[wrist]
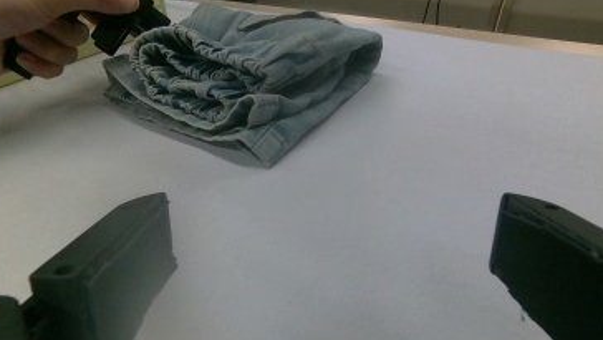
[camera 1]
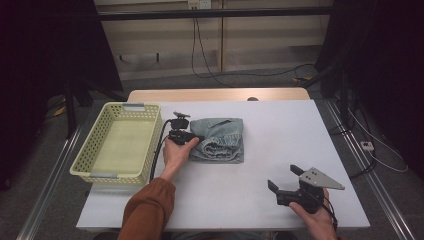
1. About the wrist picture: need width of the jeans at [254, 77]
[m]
I'd put it at 0.159 m.
